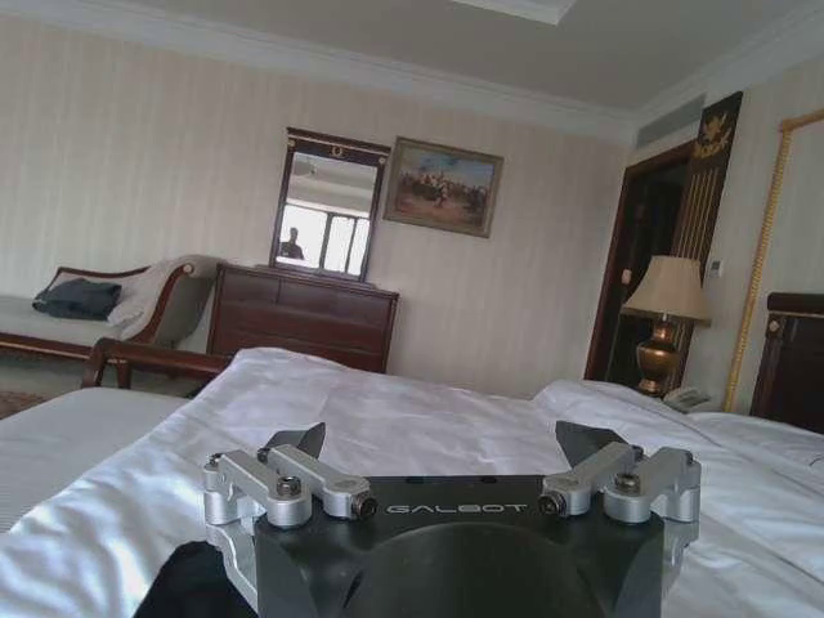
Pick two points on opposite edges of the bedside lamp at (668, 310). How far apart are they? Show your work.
Real size ≈ 58.6 cm
Endpoints: (637, 362), (698, 262)
Size in the image = √((698 − 637)² + (362 − 262)²) = 117 px
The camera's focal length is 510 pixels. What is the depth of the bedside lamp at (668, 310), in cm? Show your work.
Distance = focal length × real size / size in the image = 510 × 58.6 / 117 = 255.4 cm
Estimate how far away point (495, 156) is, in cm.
375.6
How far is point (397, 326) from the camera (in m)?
3.800
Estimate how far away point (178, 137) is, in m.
3.553
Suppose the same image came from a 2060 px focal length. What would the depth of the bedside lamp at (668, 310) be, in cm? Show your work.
Distance = focal length × real size / size in the image = 2060 × 58.6 / 117 = 1031.8 cm
